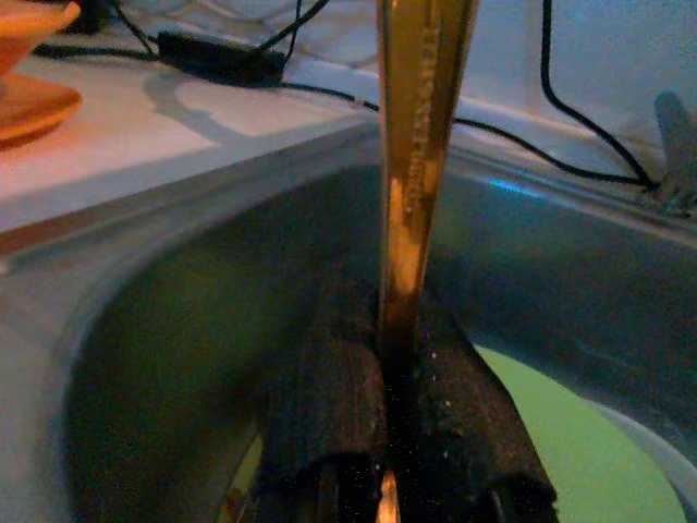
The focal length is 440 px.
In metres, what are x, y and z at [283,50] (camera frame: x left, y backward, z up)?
(0.067, -0.461, 0.224)

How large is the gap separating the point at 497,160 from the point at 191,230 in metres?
0.273

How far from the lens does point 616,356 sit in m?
0.355

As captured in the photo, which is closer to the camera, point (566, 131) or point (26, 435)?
point (26, 435)

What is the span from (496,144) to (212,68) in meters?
0.299

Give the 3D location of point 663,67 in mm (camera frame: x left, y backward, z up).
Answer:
(-246, -334, 150)

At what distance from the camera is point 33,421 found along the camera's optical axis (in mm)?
104

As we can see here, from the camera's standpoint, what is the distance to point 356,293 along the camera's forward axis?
0.077 metres

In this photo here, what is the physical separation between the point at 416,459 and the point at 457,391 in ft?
0.037

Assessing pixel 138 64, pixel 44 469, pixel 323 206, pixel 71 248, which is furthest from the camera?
pixel 138 64

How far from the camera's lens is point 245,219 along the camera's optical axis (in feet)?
0.741

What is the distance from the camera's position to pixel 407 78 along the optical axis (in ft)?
0.171

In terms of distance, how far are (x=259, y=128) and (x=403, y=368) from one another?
30.5 cm

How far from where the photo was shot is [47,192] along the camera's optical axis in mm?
197

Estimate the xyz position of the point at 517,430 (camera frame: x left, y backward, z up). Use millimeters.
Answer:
(-23, -58, -23)

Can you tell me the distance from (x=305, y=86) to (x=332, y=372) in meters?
0.447

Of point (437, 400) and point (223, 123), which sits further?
point (223, 123)

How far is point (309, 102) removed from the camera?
0.434 metres

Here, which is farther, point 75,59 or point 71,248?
point 75,59

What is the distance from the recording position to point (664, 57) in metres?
0.331

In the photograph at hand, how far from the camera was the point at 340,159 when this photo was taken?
317mm

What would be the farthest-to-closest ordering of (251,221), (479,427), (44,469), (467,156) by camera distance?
(467,156), (251,221), (44,469), (479,427)

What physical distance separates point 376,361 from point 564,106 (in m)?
0.342
